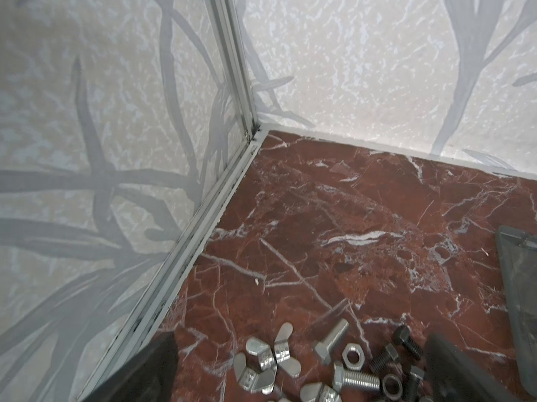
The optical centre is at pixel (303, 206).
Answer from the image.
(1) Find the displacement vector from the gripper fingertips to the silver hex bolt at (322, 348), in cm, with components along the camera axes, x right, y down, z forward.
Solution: (2.2, 9.3, 17.6)
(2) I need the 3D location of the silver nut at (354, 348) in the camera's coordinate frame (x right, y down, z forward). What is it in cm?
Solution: (5.8, 14.9, 28.0)
